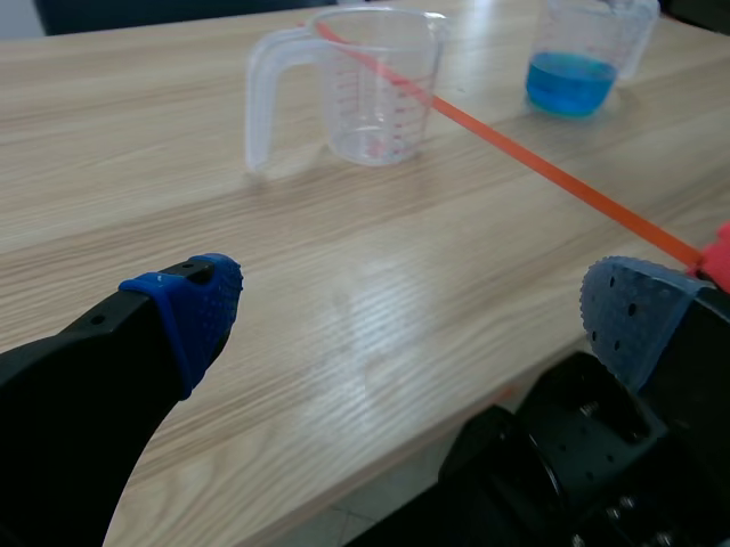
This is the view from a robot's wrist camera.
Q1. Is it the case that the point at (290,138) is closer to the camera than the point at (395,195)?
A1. No.

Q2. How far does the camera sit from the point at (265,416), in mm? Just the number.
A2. 184

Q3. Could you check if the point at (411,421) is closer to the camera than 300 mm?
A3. Yes.

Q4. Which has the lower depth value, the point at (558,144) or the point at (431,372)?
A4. point at (431,372)

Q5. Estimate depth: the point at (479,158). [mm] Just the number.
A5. 347

